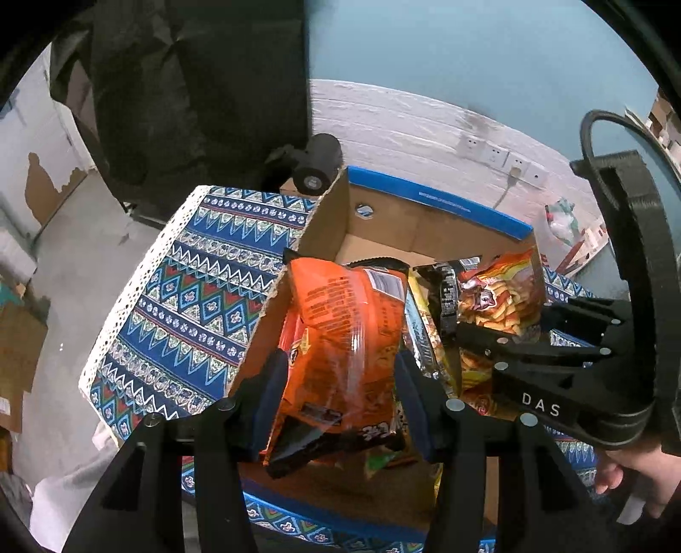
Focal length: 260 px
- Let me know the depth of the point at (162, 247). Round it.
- 13 in
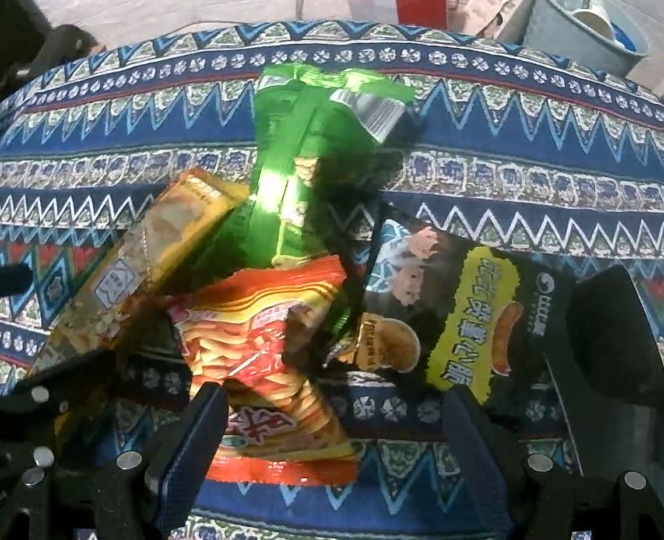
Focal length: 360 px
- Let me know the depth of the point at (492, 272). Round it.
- 6 in
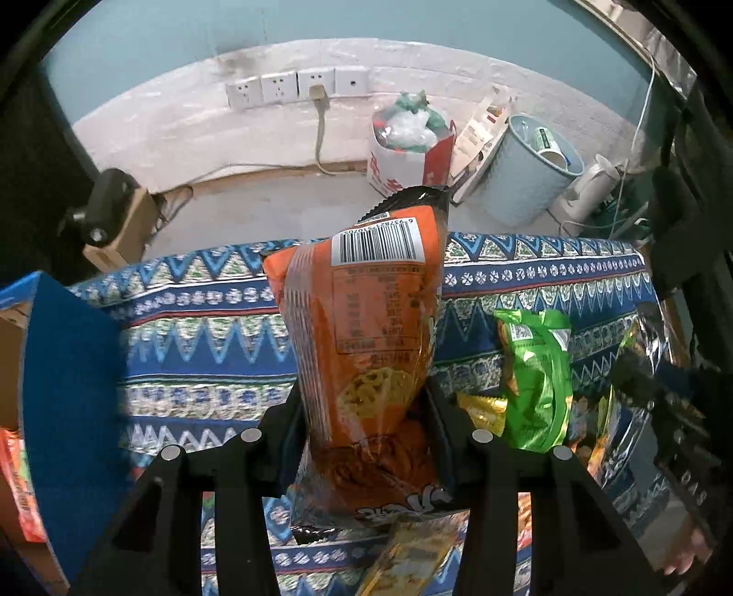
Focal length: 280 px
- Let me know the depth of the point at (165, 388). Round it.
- 6 in
